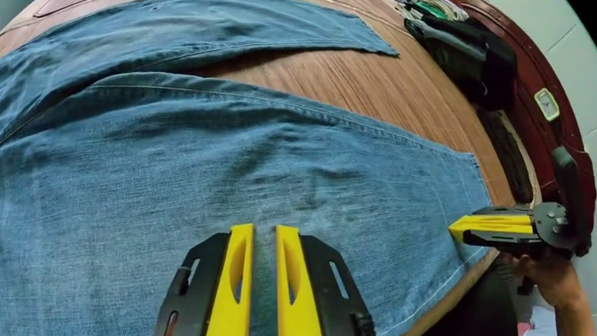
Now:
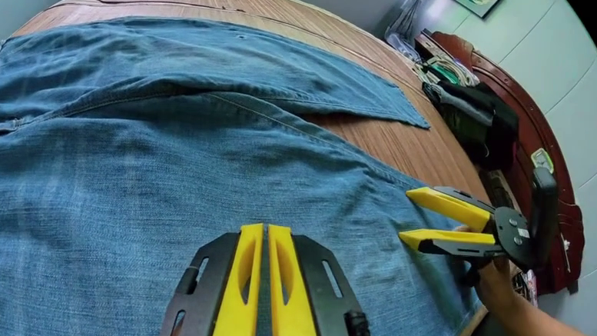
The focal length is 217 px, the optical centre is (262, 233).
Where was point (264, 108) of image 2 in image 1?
[149, 77]
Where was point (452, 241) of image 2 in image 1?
moved
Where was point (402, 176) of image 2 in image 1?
[345, 112]
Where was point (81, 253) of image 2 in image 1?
[10, 254]
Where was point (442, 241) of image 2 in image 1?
moved
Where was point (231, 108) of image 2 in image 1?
[114, 91]
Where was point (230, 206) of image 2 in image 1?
[106, 188]
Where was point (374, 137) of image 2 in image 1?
[310, 73]
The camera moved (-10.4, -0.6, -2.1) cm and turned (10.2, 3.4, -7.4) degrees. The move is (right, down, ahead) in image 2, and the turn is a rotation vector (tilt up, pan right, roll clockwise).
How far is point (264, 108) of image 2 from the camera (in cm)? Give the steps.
Same point in image 1: (149, 77)
Lens distortion: too large to triangulate
Depth by eye ≈ 20.2 cm
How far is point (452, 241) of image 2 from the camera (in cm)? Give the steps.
Same point in image 1: it moved, so can't triangulate
Depth by eye ≈ 18.0 cm
